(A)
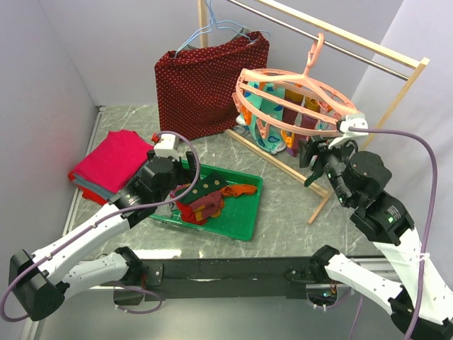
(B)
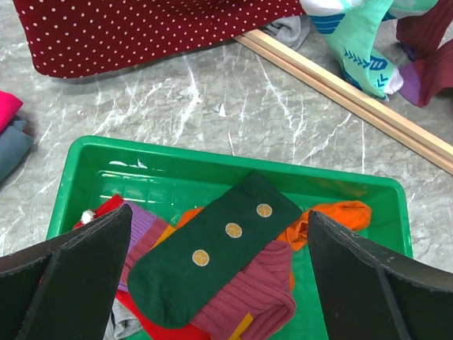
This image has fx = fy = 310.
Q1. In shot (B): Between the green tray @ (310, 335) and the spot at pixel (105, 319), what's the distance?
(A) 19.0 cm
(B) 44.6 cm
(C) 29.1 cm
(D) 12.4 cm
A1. C

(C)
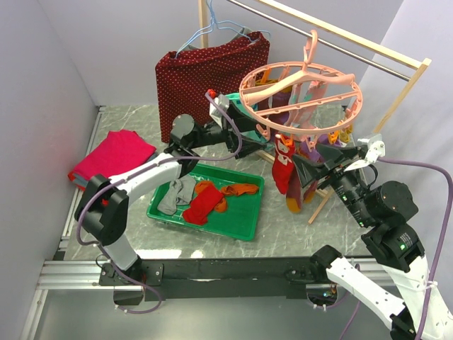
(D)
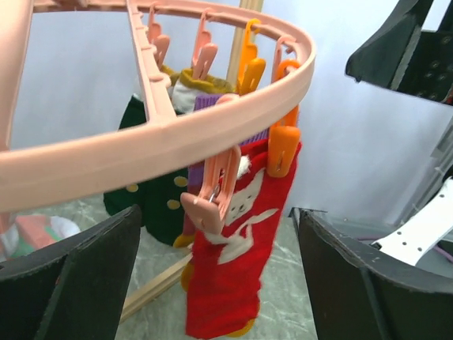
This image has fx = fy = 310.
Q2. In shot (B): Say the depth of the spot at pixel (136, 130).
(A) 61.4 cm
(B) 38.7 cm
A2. B

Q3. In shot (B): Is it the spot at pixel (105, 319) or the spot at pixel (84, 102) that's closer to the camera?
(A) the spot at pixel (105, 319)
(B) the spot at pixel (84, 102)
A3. A

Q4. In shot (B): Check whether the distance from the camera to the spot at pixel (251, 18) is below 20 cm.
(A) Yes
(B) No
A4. B

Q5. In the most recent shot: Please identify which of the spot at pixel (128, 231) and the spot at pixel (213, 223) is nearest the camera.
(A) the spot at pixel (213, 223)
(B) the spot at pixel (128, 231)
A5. B

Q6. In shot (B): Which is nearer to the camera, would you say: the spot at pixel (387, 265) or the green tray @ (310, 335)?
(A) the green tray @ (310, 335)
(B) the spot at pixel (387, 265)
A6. B

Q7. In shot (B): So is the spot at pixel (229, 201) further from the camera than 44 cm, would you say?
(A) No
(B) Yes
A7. A

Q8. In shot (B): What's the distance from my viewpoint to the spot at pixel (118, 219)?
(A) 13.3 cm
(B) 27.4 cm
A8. A

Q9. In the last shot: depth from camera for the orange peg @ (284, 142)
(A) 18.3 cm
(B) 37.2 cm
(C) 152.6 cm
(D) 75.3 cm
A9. A

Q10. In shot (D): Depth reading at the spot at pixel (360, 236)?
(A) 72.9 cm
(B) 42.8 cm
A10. A

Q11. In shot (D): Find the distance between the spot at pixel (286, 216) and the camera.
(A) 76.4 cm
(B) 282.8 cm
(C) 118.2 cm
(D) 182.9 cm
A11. A

